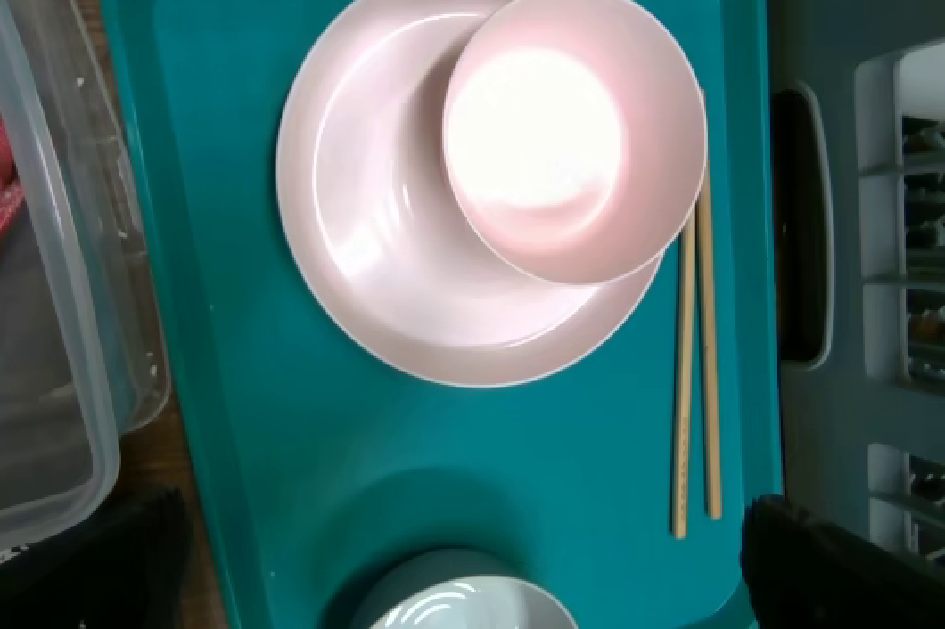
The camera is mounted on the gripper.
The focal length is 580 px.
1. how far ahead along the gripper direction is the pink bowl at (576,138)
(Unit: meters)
roughly 0.218m
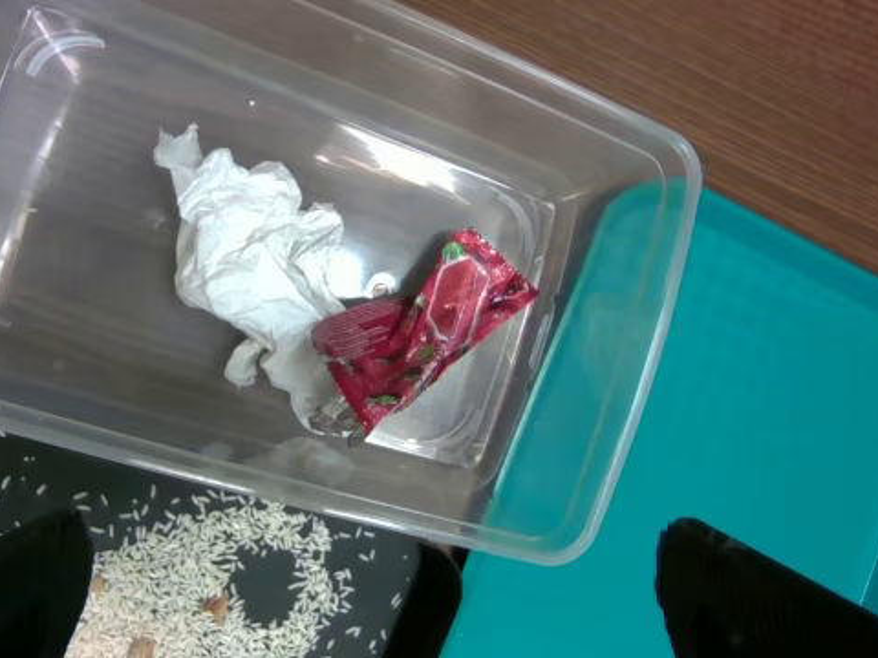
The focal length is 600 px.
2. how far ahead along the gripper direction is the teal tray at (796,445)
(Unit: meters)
roughly 0.243m
